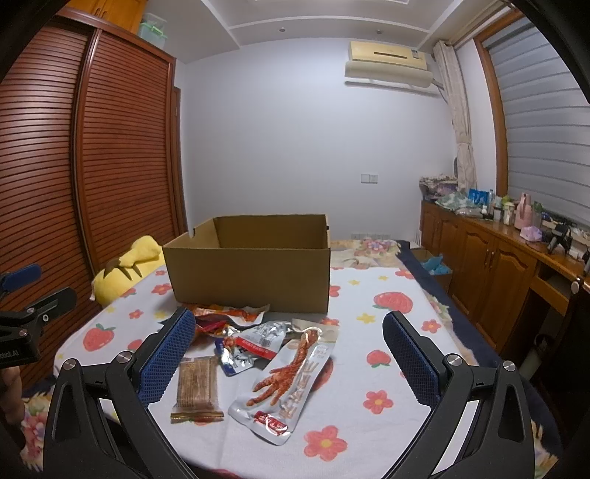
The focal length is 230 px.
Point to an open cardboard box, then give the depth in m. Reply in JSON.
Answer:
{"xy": [250, 273], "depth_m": 0.365}

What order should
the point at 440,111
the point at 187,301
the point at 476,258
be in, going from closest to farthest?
1. the point at 187,301
2. the point at 476,258
3. the point at 440,111

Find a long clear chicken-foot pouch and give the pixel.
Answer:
(291, 380)

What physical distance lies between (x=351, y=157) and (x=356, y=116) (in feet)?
1.386

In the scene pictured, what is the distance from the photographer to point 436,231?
1748mm

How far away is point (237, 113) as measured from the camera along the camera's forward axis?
198.6cm

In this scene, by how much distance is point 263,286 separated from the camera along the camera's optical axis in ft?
1.224

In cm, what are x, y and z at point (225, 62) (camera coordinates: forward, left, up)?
(179.8, 68.4, 195.6)

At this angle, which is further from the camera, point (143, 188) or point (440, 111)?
point (440, 111)

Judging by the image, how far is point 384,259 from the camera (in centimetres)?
127.7

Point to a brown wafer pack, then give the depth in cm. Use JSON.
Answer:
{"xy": [196, 383], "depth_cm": 22.2}

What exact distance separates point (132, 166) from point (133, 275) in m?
0.620

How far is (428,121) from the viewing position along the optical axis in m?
1.755

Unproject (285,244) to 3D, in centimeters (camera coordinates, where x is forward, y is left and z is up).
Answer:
(58.6, 1.0, -0.2)

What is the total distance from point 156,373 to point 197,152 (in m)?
2.516

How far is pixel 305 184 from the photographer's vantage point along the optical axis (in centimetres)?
216.1

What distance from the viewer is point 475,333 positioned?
0.577m

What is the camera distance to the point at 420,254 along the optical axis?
1887 millimetres

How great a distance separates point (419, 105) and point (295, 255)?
239.1cm

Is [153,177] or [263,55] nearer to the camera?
[153,177]
